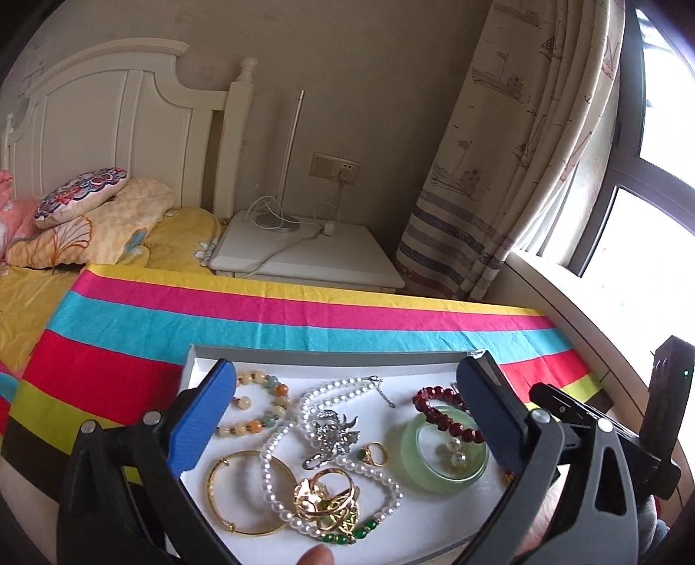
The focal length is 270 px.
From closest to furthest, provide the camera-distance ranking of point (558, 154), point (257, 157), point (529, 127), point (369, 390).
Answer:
point (369, 390) → point (558, 154) → point (529, 127) → point (257, 157)

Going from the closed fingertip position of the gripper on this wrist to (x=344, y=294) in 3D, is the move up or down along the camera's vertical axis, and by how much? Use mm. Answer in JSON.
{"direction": "up", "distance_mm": 24}

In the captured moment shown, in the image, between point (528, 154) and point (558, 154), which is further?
point (528, 154)

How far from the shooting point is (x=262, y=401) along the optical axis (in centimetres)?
18.8

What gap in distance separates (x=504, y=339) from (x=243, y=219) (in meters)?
0.84

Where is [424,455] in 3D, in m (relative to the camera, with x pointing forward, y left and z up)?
(0.177, -0.063, -0.136)

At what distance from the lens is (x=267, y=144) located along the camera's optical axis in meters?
0.82

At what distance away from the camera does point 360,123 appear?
0.84m

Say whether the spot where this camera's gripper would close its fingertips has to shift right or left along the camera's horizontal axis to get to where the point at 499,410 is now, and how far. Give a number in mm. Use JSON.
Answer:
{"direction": "right", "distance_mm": 50}

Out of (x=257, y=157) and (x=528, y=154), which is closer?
(x=528, y=154)

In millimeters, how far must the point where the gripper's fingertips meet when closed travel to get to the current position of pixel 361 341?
155

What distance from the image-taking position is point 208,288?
28.6 centimetres

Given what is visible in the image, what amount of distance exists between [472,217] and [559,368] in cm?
54.0

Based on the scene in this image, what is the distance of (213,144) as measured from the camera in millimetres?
752

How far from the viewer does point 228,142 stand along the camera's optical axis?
0.74m

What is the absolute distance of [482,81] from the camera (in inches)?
22.61

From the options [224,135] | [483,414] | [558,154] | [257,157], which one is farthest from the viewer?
[257,157]

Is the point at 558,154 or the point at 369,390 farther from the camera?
the point at 558,154

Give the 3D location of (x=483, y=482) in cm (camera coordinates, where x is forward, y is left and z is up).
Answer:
(15.7, -11.5, -16.5)

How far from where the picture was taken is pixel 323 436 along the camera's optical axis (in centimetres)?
16.8

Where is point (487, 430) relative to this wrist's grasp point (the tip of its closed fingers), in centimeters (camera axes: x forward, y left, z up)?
(-5.6, -5.0, -1.6)

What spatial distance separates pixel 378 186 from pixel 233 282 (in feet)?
2.73

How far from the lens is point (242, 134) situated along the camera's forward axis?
29.45 inches

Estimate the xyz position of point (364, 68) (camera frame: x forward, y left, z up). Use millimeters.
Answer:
(722, -66, 775)

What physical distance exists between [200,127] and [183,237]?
1.325 ft

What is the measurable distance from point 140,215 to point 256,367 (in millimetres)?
706

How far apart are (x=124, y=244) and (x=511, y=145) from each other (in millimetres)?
1088
